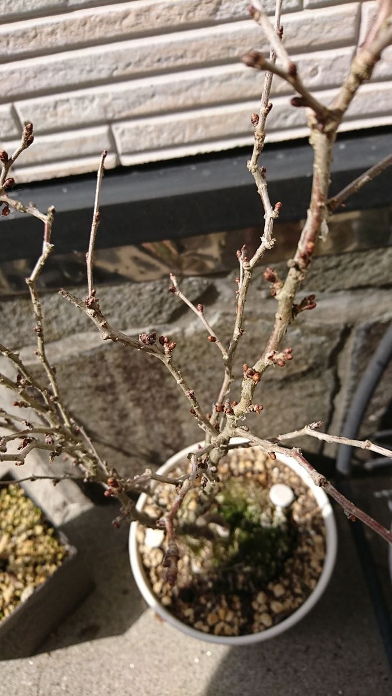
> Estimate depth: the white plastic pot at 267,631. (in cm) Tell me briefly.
57.5 cm.
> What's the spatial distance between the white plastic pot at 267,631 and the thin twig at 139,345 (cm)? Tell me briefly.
Roughly 29.0 cm.
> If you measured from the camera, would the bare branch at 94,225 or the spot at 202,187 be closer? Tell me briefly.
The nearer one is the bare branch at 94,225.
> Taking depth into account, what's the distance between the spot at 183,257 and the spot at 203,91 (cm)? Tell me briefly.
Approximately 11.8 cm.
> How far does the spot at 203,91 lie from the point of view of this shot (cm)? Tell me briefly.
It's roughly 51.6 cm from the lens.
